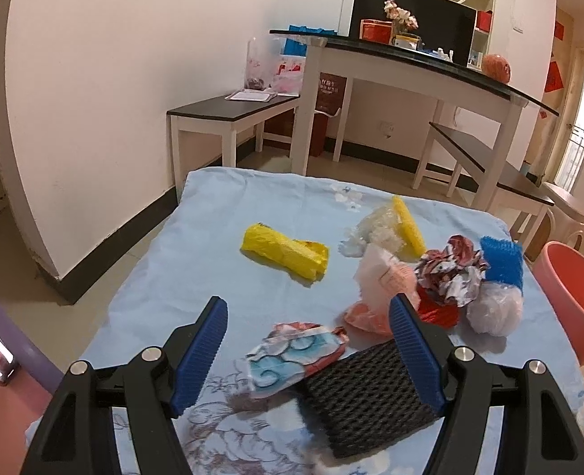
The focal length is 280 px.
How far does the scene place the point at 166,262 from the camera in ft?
0.863

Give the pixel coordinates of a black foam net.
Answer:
(367,397)

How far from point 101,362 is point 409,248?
1.111 feet

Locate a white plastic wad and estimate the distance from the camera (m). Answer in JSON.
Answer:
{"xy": [494, 309], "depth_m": 0.195}

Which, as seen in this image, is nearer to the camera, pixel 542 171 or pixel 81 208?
pixel 81 208

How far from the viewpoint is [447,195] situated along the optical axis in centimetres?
160.2

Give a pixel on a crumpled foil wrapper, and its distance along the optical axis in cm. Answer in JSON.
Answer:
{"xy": [451, 274], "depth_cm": 22.0}

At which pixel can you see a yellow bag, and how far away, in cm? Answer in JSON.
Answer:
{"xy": [284, 250], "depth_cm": 27.8}

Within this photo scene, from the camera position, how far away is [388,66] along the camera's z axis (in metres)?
0.592

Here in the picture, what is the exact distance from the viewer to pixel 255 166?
5.347ft

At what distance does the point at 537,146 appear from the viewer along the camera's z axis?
2.139m

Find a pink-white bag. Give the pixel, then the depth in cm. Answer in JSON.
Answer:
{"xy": [380, 278], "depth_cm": 19.8}

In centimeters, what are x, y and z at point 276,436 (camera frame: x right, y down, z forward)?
(-1.2, 13.2, 14.9)

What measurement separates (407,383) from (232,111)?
1038 millimetres

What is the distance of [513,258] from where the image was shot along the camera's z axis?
7.92 inches

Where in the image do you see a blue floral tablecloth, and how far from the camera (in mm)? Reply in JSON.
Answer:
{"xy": [235, 217], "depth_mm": 339}

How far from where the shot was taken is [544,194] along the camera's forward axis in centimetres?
72.7

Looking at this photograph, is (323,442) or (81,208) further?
(81,208)

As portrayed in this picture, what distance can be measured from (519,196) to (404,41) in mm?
685

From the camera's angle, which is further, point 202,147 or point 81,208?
point 202,147

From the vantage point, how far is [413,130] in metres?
1.705

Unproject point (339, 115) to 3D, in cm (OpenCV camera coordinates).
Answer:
(30.5, -80.2, 167.2)

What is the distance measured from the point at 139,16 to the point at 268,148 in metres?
1.338
